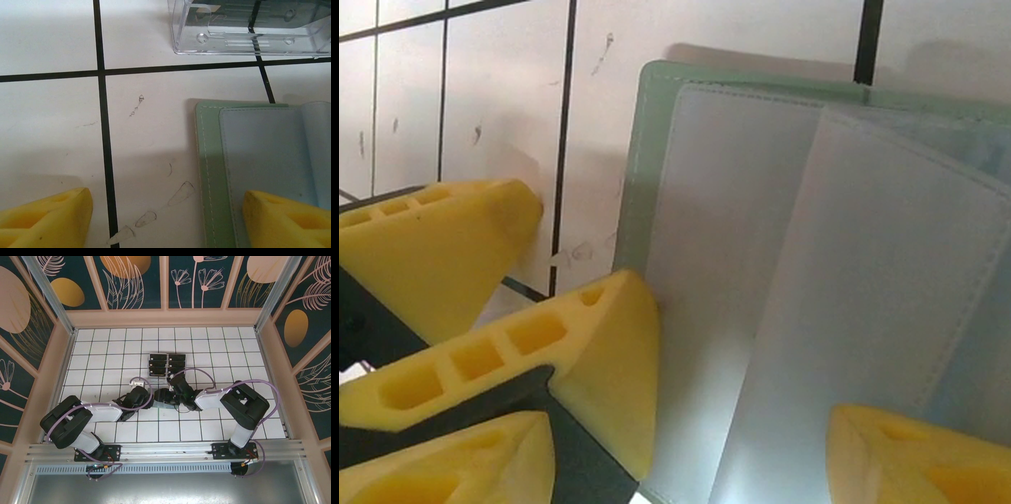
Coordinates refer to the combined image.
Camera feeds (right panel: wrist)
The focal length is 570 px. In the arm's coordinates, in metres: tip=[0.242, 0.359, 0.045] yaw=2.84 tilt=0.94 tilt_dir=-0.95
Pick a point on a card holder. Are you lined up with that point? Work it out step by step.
Card holder: at (820, 236)
Going straight down, the gripper lands at: (753, 417)
Error right in the picture ≈ 0.016 m
Error up in the picture ≈ 0.033 m
Picture right, in the arm's axes = (cos(yaw), sin(yaw)) = (cos(2.84), sin(2.84)) = (-0.955, 0.297)
Picture up, in the arm's axes = (-sin(yaw), cos(yaw)) = (-0.297, -0.955)
Move = error right · picture right + error up · picture up = 0.016 · (-0.955, 0.297) + 0.033 · (-0.297, -0.955) = (-0.025, -0.027) m
New position = tip + move = (0.242, 0.359) + (-0.025, -0.027) = (0.217, 0.332) m
Length of the move = √((-0.025)² + (-0.027)²) = 0.037 m
Lined up (within 0.02 m)? 0.037 ≥ 0.02, so no
